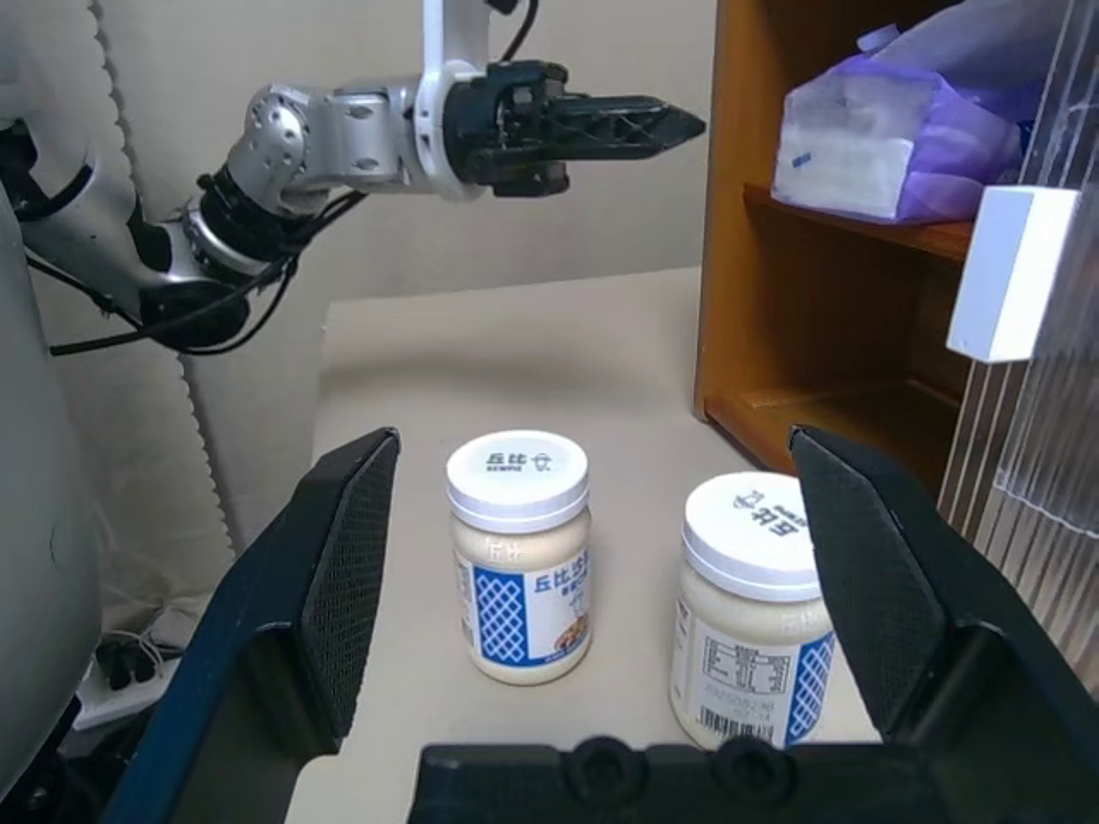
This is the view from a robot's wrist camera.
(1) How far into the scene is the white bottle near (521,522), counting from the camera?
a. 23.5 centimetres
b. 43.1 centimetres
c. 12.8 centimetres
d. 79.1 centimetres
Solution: a
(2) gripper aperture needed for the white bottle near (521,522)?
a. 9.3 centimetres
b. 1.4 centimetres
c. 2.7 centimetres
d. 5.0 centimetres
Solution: d
